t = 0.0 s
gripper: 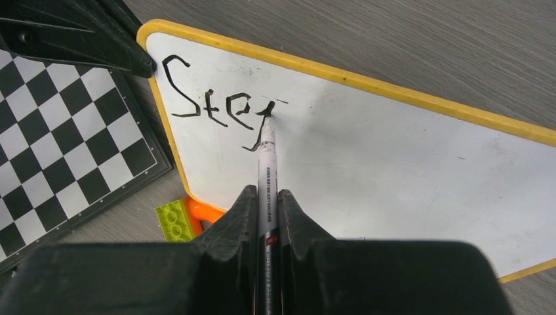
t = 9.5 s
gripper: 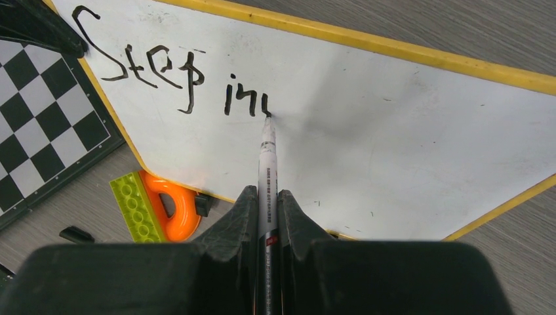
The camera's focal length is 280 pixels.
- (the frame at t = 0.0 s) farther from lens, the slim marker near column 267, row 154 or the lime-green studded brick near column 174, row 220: The lime-green studded brick.
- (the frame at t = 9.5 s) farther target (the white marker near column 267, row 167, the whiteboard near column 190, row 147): The whiteboard.
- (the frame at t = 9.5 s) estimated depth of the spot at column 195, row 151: 24.2 centimetres.
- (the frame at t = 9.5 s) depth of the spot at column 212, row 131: 20.9 centimetres.
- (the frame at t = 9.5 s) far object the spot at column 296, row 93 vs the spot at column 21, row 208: The spot at column 21, row 208.
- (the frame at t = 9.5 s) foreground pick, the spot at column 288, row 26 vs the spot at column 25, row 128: The spot at column 288, row 26.
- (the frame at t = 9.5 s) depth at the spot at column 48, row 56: 32.2 centimetres.
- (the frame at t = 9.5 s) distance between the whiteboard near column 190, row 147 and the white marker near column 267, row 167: 11.6 centimetres.
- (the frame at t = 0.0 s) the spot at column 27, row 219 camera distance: 36.1 centimetres.
